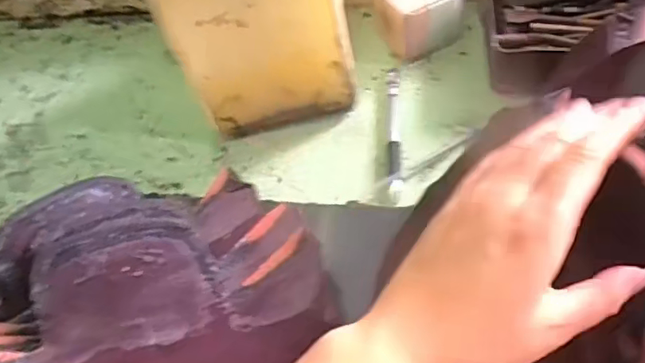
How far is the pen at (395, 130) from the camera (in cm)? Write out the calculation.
Edges: (395, 68), (395, 188)
Actual size across the view ≈ 9.1 cm
Size in the image = 188 - 68 = 120 px
Focal length ≈ 580 px
Depth = focal length · actual size / size in the image = 580 · 9.1 / 120 = 44.0 cm
